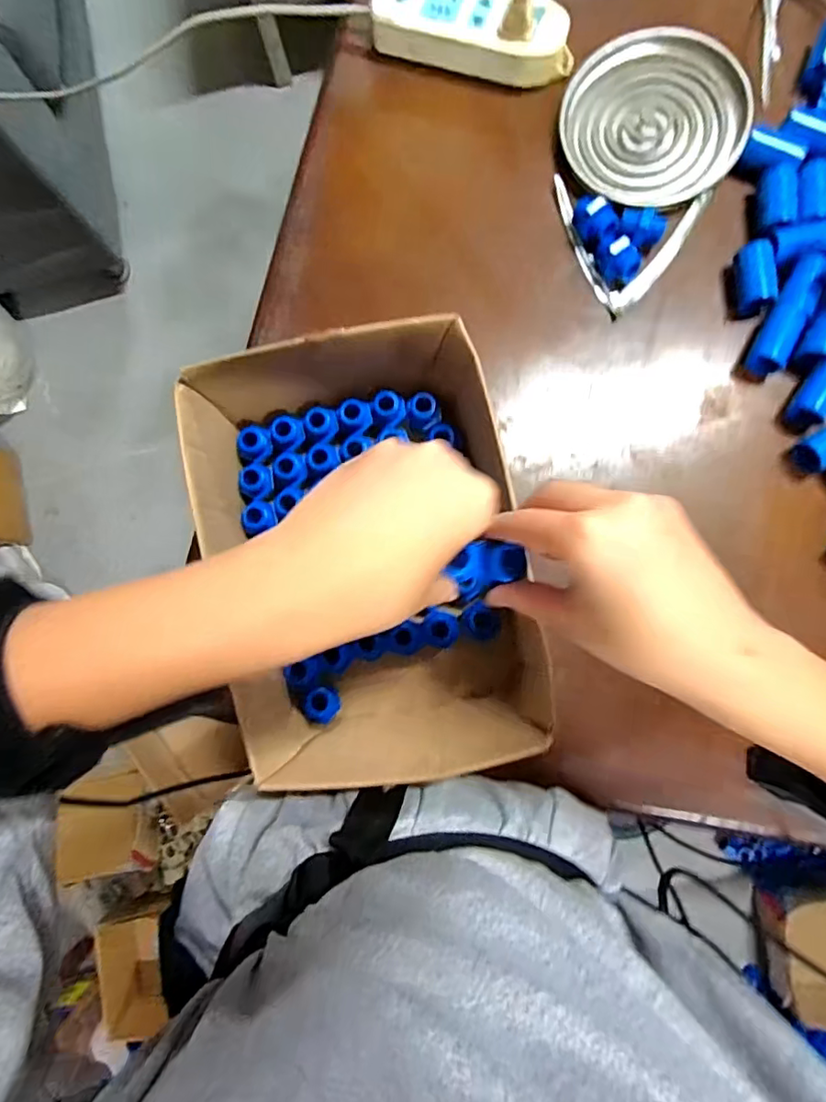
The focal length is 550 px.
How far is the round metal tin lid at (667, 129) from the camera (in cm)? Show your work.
Edges: (557, 121), (753, 121)
Real span ≈ 16.1 cm
Span in pixels = 753 - 557 = 196 px
Depth = focal length · real span / span in pixels = 550 · 16.1 / 196 = 45.2 cm
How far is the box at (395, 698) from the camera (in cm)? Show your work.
Edges: (318, 333), (413, 782)
Real span ≈ 33.4 cm
Span in pixels = √((413 - 318)² + (782 - 333)²) = 459 px
Depth = focal length · real span / span in pixels = 550 · 33.4 / 459 = 40.0 cm
